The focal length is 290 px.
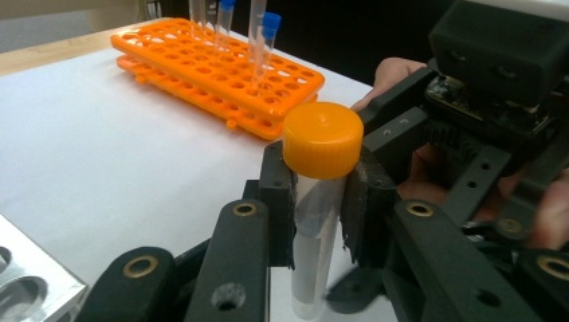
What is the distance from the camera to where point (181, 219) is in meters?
0.235

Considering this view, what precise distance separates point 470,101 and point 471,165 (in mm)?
31

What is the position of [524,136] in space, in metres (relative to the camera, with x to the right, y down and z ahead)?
(0.091, -0.009, 0.110)

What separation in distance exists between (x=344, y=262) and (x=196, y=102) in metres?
0.233

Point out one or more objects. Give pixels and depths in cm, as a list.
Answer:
- tube (316, 222): 9.4 cm
- orange cap (322, 138): 8.2 cm

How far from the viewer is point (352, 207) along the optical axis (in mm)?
87

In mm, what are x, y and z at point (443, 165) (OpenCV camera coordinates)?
(93, 3, 169)

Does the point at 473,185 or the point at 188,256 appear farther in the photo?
the point at 473,185

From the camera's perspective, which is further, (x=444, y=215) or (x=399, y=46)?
(x=399, y=46)

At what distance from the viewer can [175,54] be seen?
1.116 feet

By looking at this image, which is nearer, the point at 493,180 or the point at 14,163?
the point at 493,180

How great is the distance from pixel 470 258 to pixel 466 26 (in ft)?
0.283

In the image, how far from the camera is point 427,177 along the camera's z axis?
0.176 m

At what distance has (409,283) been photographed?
6.9 cm

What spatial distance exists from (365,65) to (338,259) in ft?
3.065

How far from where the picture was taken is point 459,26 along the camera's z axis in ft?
0.342

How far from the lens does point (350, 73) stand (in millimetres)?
1067

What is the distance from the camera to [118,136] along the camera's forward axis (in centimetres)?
29.3
